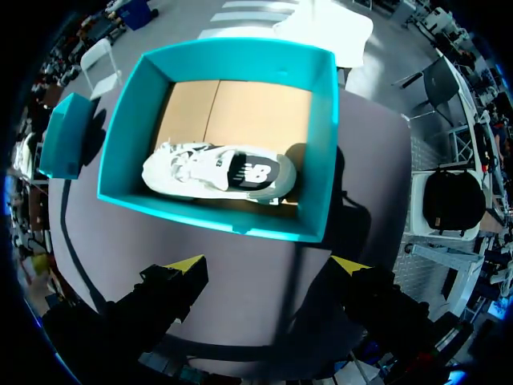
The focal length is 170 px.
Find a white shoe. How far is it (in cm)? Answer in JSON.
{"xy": [217, 170], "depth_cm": 21.3}
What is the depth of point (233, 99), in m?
0.315
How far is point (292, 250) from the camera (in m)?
0.334
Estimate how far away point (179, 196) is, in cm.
30.3
